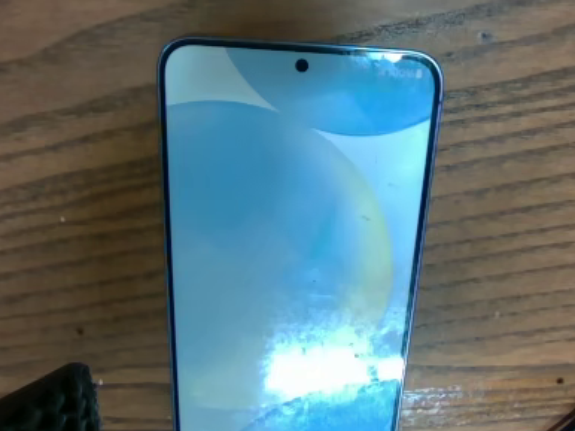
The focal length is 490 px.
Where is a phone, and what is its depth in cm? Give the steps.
Pixel: (298, 121)
Opposite edges: (167, 261), (419, 261)
Apparent span = 419 - 167 = 252 px
Real span ≈ 7.4 cm
Distance from the camera = focal length * real span / apparent span = 490 * 7.4 / 252 = 14.4 cm
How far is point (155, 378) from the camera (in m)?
0.16
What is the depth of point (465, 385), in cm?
17.1
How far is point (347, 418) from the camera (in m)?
0.16
